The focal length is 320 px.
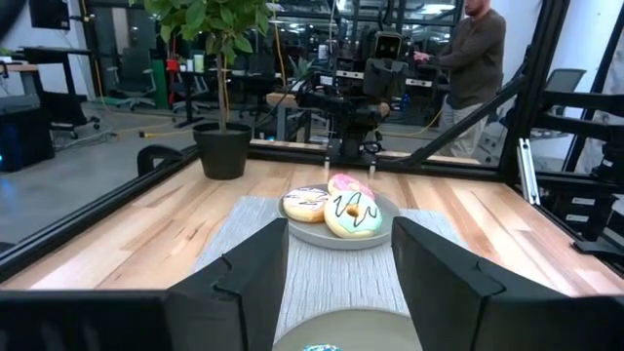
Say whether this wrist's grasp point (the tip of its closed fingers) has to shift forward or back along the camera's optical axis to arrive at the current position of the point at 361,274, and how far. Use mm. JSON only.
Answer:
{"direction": "forward", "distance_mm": 274}

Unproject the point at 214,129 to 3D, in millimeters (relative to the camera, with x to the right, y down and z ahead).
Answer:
(-215, -107, 677)

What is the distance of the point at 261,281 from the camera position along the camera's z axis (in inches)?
2.85

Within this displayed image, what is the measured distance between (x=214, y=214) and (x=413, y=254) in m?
0.462

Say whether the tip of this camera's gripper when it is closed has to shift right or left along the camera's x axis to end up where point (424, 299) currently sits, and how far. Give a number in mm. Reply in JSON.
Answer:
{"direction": "right", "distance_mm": 18}

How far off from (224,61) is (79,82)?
466.3cm

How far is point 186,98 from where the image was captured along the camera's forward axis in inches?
180.33

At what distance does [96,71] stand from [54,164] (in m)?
1.848

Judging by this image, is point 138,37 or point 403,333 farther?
point 138,37

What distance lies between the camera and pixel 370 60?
1.808 ft

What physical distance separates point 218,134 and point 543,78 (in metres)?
0.647

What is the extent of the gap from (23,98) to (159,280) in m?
3.891

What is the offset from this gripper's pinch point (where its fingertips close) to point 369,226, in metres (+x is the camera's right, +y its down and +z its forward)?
(0.065, 0.047, 0.328)

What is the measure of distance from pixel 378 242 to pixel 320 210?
0.328 feet

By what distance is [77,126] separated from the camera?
3.609 metres

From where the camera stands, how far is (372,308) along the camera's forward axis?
295mm

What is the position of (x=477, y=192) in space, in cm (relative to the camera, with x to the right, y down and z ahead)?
(34.0, 2.8, 65.7)

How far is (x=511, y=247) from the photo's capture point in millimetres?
463

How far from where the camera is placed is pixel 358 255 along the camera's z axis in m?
0.421

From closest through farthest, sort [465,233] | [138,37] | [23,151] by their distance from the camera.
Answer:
[465,233]
[23,151]
[138,37]

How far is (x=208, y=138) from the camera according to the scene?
1.981 feet

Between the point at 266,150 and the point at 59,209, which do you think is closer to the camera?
the point at 266,150

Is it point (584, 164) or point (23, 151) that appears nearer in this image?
point (584, 164)

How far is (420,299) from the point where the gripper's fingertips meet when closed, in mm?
35

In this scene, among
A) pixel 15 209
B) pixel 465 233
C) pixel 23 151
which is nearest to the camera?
pixel 465 233

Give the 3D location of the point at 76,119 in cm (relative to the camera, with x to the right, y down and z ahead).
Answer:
(-268.6, -67.2, 353.3)

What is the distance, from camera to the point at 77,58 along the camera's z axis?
13.167 feet
